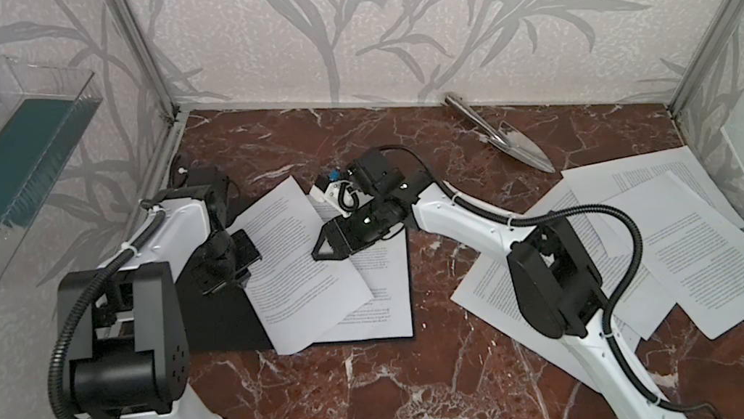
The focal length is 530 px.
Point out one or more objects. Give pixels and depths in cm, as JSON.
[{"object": "aluminium frame post", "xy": [167, 105], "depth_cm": 123.3}, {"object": "silver metal trowel", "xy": [505, 137], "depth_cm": 117.2}]
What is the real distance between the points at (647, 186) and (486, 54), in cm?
43.7
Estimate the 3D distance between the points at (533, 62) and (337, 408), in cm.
80.6
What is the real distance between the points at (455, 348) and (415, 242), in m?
0.209
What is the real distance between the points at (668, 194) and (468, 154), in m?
0.416
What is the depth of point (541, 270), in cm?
61.2
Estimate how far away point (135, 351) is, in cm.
46.8
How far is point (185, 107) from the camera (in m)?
1.264
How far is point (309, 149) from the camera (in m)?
1.161
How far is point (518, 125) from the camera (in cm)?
119.2
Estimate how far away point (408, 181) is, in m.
0.790
